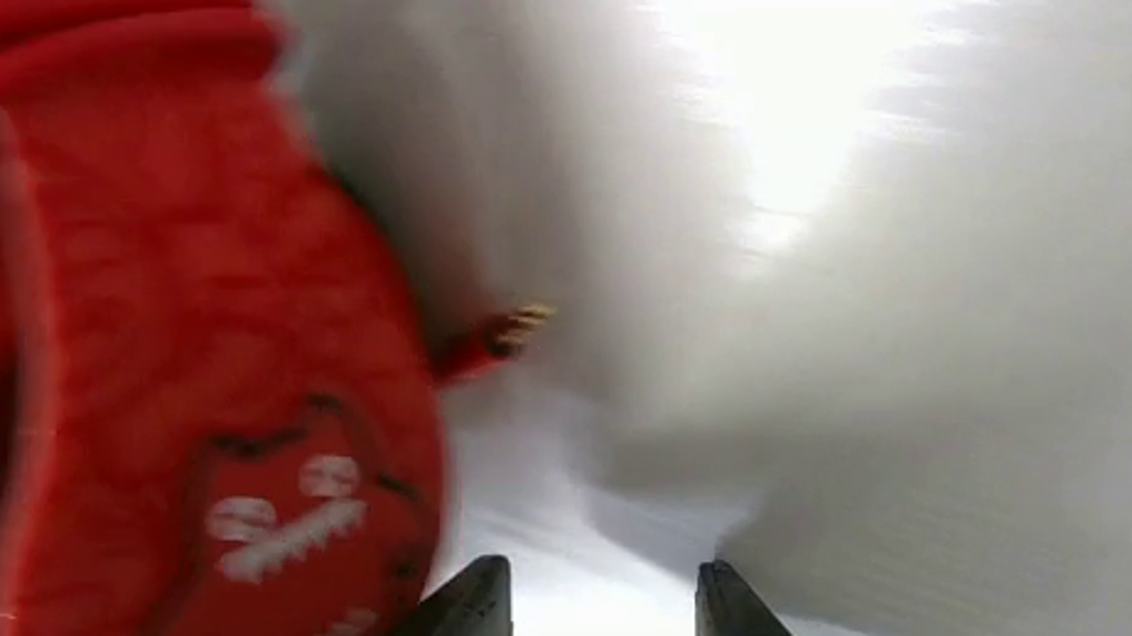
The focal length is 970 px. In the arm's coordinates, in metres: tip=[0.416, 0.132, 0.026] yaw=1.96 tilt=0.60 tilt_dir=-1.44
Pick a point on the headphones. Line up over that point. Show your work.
Headphones: at (138, 421)
Where the gripper would land: (635, 543)
Offset right in the picture ≈ -0.025 m
Offset up in the picture ≈ 0.050 m
Picture right, in the arm's axes = (cos(yaw), sin(yaw)) = (cos(1.96), sin(1.96)) = (-0.379, 0.925)
Picture up, in the arm's axes = (-sin(yaw), cos(yaw)) = (-0.925, -0.379)
Move = offset right · picture right + offset up · picture up = -0.025 · (-0.379, 0.925) + 0.050 · (-0.925, -0.379) = (-0.037, -0.042) m
Goal = tip + move = (0.416, 0.132) + (-0.037, -0.042) = (0.379, 0.090) m
Length of the move = √((-0.037)² + (-0.042)²) = 0.056 m
Lined up already (within 0.02 m)? 0.056 ≥ 0.02, so no
